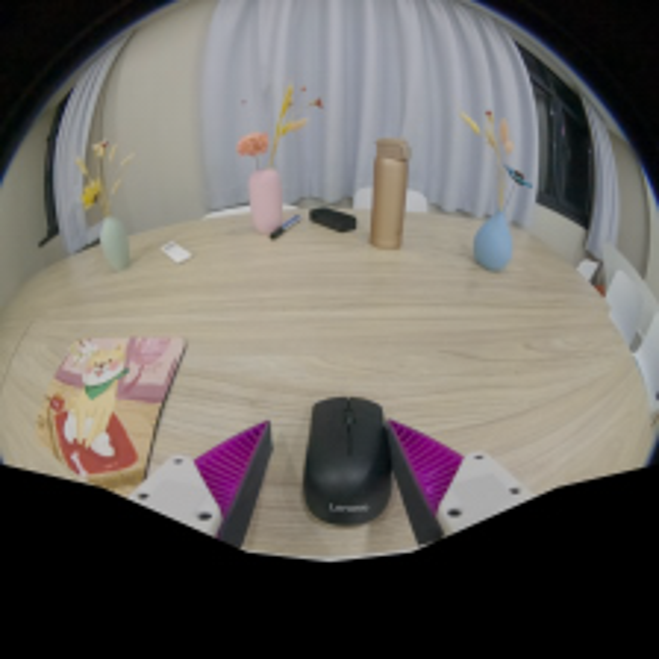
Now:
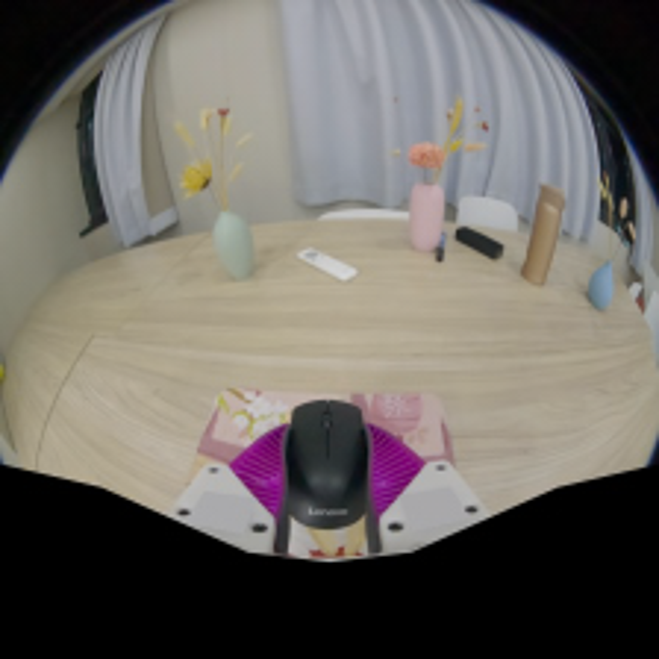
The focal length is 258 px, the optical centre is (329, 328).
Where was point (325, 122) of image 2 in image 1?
[229, 131]
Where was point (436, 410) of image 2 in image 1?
[177, 349]
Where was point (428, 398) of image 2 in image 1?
[176, 341]
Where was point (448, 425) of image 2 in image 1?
[182, 363]
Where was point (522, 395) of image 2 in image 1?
[280, 344]
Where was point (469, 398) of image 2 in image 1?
[213, 343]
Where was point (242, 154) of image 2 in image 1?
[162, 167]
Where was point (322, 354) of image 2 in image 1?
[131, 314]
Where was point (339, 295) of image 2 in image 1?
[168, 273]
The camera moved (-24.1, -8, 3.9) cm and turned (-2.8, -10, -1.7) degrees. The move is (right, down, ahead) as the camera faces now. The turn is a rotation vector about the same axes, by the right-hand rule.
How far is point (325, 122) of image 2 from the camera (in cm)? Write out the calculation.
In image 1: (229, 131)
Lens distortion: too large to triangulate
Estimated depth ≈ 75.2 cm
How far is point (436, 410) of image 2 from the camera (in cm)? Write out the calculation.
In image 1: (177, 349)
Lens distortion: too large to triangulate
Estimated depth ≈ 24.6 cm
